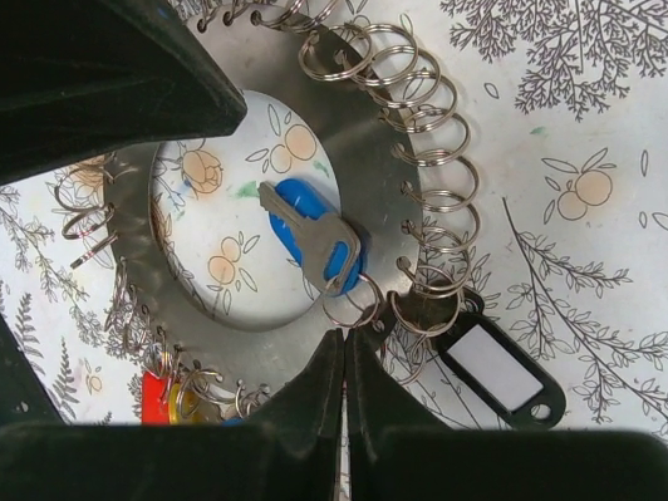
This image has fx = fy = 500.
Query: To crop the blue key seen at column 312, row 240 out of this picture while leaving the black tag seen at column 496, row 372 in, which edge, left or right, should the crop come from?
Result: left
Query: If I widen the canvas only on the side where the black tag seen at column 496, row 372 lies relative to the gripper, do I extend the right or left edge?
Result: right
